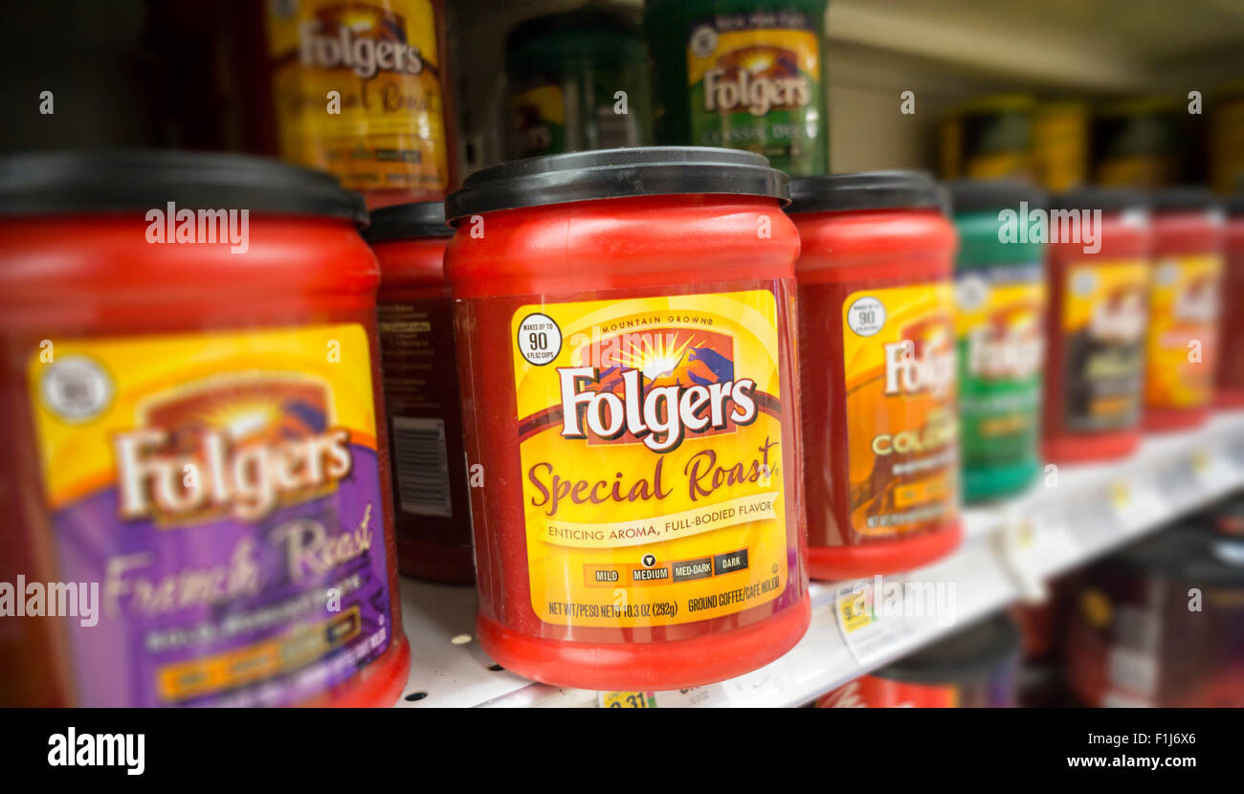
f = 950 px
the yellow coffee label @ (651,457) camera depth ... 10 inches
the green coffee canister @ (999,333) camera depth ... 16 inches
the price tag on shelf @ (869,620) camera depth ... 14 inches
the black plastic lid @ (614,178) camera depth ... 10 inches
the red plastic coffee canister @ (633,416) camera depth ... 10 inches
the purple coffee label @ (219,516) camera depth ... 9 inches
